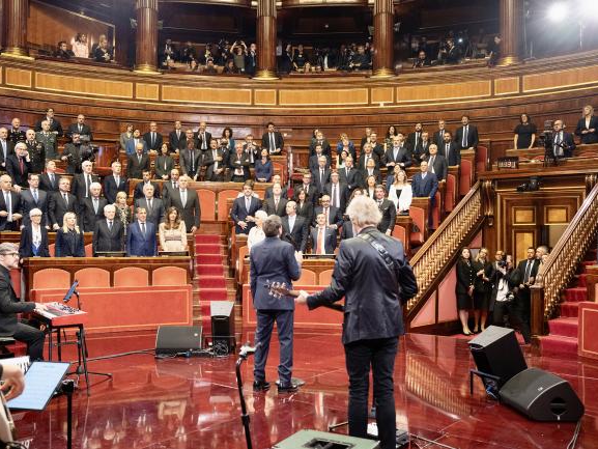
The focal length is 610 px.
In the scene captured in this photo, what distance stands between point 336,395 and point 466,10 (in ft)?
39.8

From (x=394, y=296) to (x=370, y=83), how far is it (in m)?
10.5

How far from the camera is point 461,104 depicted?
1219 cm

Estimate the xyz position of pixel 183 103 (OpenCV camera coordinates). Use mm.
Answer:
(-2376, -2504, 12633)

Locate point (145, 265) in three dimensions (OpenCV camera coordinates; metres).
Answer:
(-1.77, 0.48, 7.06)

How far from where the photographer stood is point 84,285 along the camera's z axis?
22.2ft

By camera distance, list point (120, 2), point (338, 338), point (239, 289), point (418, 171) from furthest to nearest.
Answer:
point (120, 2) → point (418, 171) → point (239, 289) → point (338, 338)

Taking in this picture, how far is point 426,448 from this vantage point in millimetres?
3207

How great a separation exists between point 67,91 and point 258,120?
3.80 m

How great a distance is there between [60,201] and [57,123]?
343 cm

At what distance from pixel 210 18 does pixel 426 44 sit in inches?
201

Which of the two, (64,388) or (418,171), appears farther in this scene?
(418,171)

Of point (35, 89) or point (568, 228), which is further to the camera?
point (35, 89)

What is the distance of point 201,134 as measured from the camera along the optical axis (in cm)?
1074

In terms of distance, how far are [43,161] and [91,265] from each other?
268 cm

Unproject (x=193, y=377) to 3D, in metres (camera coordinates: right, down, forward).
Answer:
(-0.82, 1.19, 4.74)

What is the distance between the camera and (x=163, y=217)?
767 centimetres

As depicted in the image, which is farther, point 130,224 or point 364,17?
point 364,17

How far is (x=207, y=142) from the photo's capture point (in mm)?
10815

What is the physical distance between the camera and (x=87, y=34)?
13.8m

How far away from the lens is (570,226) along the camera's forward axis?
709cm

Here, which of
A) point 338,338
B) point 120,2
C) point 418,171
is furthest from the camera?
point 120,2

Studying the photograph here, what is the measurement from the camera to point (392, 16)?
1316cm
